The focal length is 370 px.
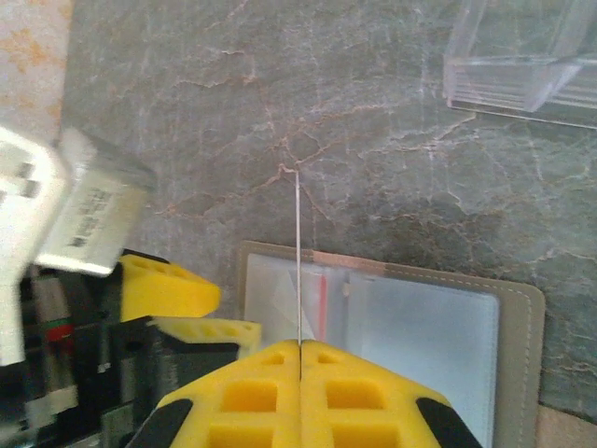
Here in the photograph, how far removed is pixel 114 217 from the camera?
4.99 inches

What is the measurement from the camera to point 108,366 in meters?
0.137

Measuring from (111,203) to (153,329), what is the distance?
0.052m

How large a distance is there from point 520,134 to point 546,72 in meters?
0.022

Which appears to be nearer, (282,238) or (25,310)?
(25,310)

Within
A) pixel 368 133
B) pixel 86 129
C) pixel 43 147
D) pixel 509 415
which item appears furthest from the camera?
pixel 86 129

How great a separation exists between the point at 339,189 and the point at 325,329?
71mm

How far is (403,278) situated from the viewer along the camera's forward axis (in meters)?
0.158

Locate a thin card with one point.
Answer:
(298, 252)

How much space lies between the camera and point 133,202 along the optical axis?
129 mm

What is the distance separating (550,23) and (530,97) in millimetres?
25

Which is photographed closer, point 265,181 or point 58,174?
point 58,174

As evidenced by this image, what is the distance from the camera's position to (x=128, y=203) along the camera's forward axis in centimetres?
12.8

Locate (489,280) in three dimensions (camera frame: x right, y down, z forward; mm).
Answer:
(70, 22, 135)

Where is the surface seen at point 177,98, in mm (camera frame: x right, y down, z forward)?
(-99, -97, 288)

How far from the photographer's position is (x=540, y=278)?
125mm

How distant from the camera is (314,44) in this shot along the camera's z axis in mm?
195

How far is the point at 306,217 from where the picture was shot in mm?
196
